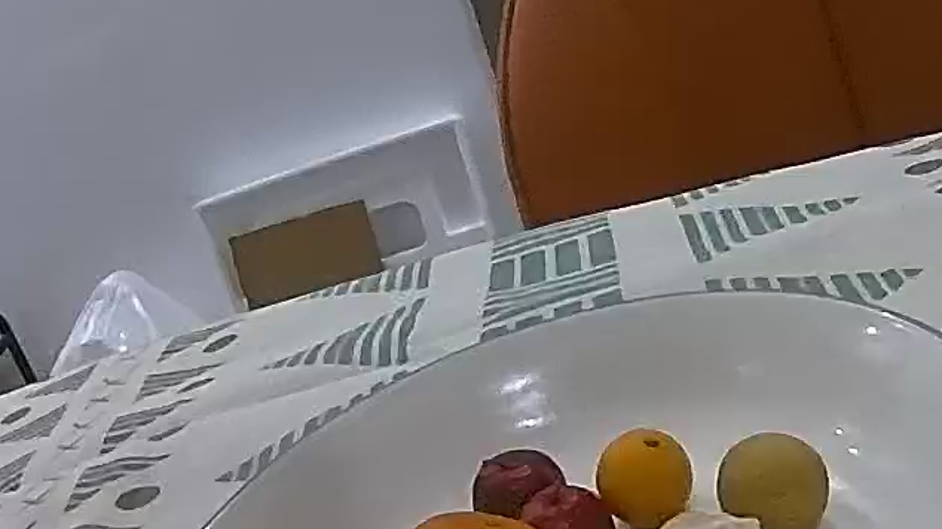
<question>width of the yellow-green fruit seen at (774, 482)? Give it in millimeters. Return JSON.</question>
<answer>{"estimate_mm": 27}</answer>
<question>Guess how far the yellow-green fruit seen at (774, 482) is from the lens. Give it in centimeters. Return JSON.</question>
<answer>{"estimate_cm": 25.8}</answer>
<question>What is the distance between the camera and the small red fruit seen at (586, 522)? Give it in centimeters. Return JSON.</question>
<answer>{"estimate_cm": 26.9}</answer>
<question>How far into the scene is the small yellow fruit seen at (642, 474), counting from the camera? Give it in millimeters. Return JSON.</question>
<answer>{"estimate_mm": 274}</answer>
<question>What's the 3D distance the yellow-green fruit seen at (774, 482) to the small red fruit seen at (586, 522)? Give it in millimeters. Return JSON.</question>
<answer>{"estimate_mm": 47}</answer>
